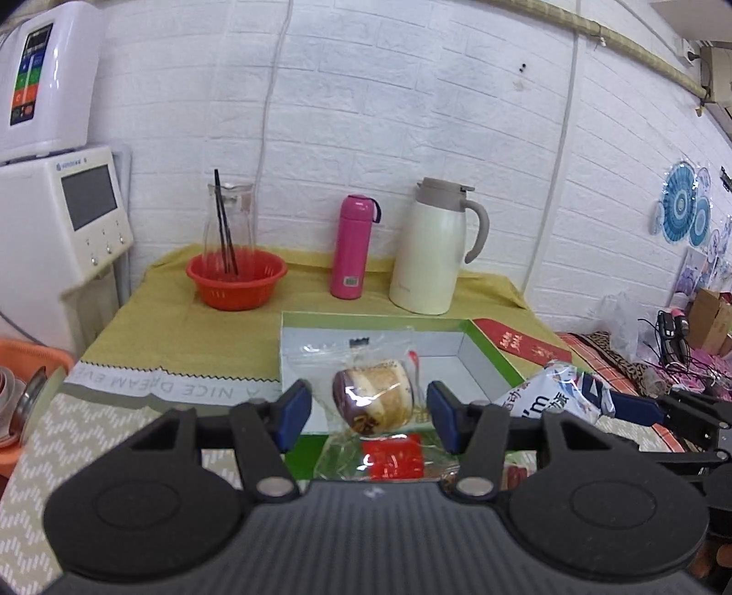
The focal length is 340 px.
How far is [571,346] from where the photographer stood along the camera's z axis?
82.7 cm

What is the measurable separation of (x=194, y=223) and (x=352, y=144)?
362 mm

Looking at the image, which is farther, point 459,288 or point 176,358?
point 459,288

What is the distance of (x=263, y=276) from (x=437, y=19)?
657mm

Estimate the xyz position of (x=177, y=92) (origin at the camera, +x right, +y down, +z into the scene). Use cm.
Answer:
(-39.6, -42.1, 49.1)

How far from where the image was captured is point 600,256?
861 mm

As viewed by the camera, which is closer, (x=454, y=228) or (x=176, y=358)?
(x=176, y=358)

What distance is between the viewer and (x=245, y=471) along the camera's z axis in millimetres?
61

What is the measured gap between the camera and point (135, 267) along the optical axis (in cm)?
62.6

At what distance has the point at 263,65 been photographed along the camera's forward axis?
20.10 inches

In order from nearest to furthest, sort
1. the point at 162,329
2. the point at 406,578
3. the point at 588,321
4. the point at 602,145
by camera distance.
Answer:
the point at 406,578 → the point at 162,329 → the point at 602,145 → the point at 588,321

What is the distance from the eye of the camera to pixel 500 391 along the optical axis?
0.421 metres

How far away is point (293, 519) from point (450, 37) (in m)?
0.794

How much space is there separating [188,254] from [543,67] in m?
0.921

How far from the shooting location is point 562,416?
0.282 feet

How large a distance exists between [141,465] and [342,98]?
679 millimetres

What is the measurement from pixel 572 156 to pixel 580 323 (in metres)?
0.532

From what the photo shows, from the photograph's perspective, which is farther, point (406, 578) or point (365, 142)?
point (365, 142)

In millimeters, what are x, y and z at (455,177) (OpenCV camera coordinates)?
(170, -276, 690)

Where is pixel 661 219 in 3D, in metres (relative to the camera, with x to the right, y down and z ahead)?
(0.996, -0.296, 0.852)

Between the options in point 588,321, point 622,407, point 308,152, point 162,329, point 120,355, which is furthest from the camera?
point 588,321

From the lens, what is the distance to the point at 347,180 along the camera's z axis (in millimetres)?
652

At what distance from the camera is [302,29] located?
1.609 ft
